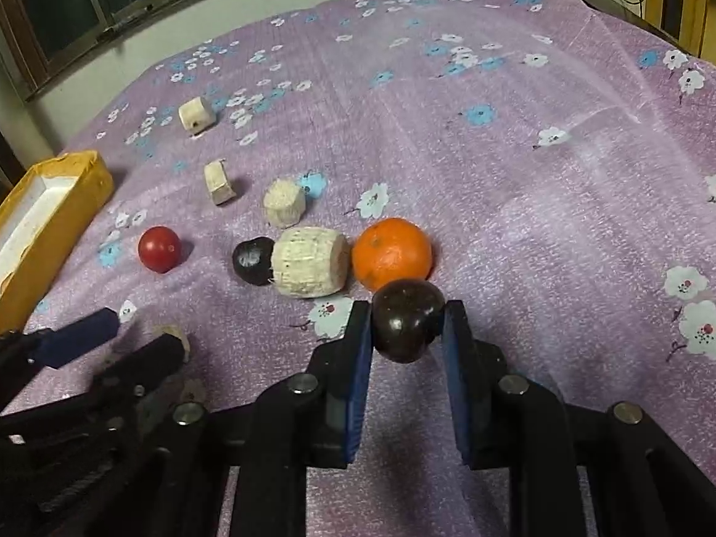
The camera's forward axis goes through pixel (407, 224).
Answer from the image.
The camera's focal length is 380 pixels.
Q1. Give me the signed offset of the dark plum from the camera along each of the axes x right, y down, z forward, in inches.
A1. (0.0, 1.2, 4.2)

